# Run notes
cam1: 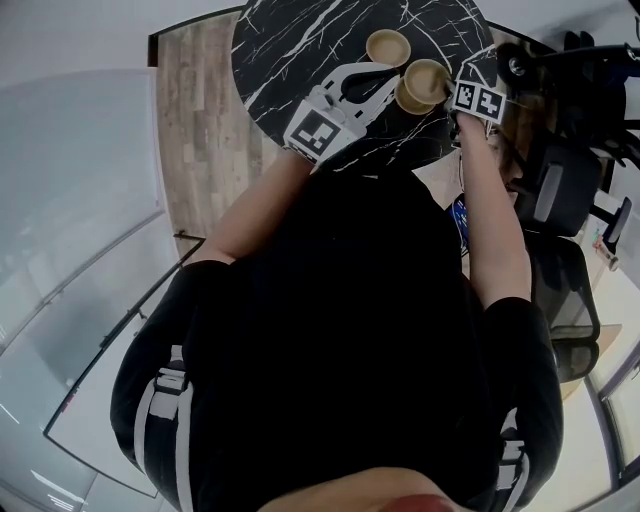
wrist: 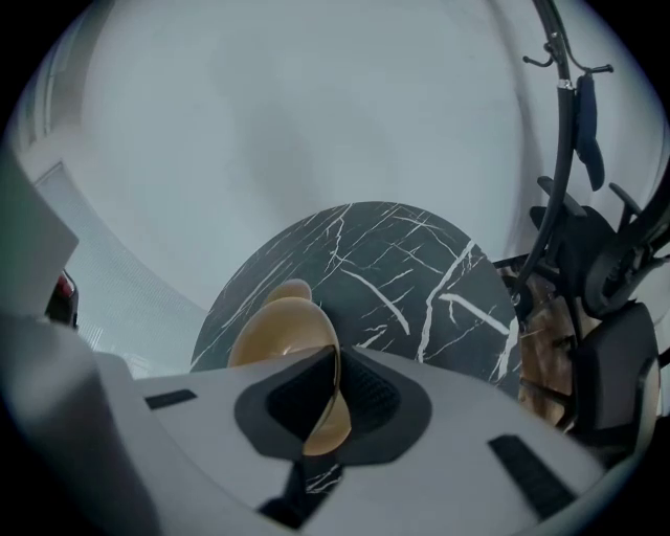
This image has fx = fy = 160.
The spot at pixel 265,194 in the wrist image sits 60 centimetres from the camera.
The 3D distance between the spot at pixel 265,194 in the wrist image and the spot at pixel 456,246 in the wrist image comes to 69 centimetres.
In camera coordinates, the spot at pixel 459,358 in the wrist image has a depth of 14 centimetres.
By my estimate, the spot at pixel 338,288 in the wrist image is 30 centimetres from the camera.
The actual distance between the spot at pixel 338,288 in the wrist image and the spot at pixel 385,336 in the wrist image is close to 13 centimetres.
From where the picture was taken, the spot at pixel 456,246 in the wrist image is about 24 centimetres away.
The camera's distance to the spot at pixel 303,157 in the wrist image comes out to 50 centimetres.
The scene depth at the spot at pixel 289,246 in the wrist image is 51 centimetres.
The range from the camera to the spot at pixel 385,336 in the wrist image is 20 centimetres.
